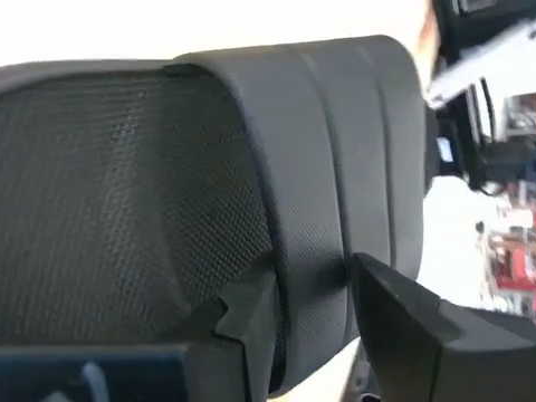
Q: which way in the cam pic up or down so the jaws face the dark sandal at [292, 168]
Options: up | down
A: up
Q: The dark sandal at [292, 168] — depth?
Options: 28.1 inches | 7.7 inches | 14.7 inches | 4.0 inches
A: 4.0 inches
